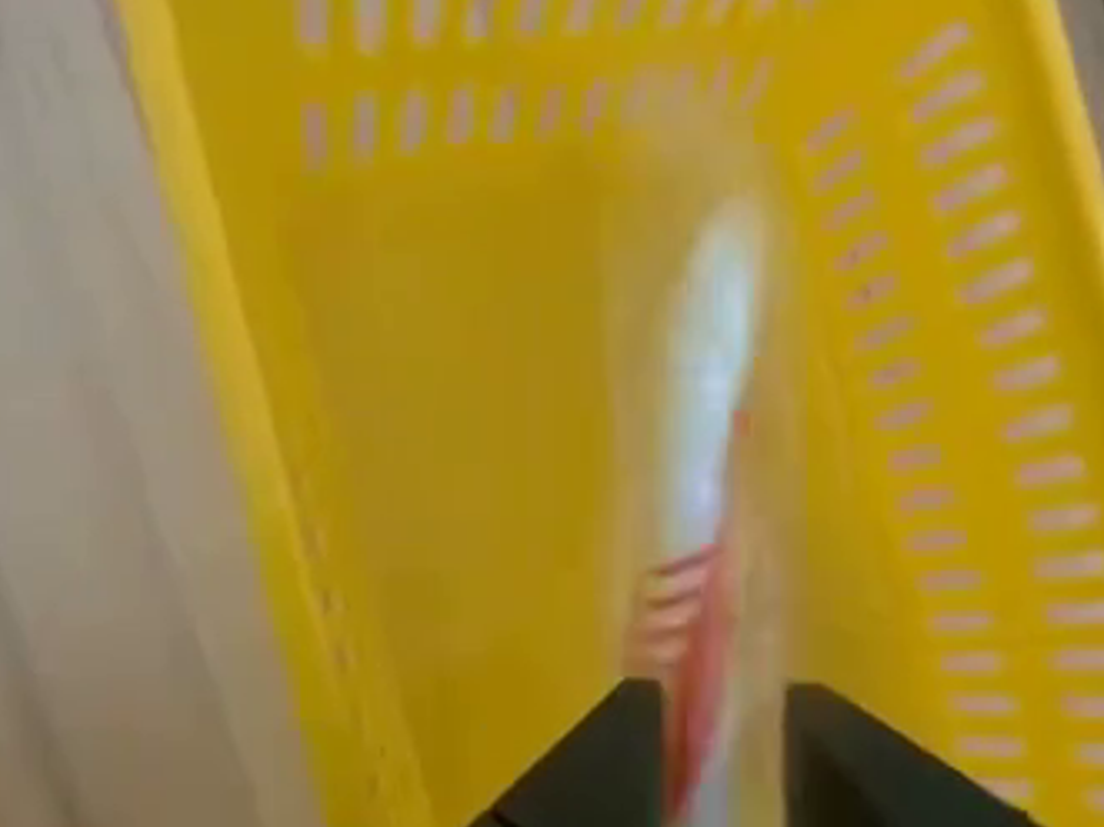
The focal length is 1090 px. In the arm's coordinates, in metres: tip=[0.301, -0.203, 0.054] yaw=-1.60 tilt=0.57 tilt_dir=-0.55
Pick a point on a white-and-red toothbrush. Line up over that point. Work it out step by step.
White-and-red toothbrush: pixel (698, 531)
Going straight down, the gripper lands at: (680, 715)
Offset right in the picture ≈ 0.007 m
Offset up in the picture ≈ 0.024 m
Picture right, in the arm's axes = (cos(yaw), sin(yaw)) = (cos(-1.60), sin(-1.60)) = (-0.029, -1.000)
Picture up, in the arm's axes = (-sin(yaw), cos(yaw)) = (1.000, -0.029)
Move = offset right · picture right + offset up · picture up = 0.007 · (-0.029, -1.000) + 0.024 · (1.000, -0.029) = (0.024, -0.008) m
Goal = tip + move = (0.301, -0.203) + (0.024, -0.008) = (0.325, -0.211) m
Length of the move = √(0.024² + (-0.008)²) = 0.025 m
Lined up before the move (within 0.02 m)? 0.025 ≥ 0.02, so no
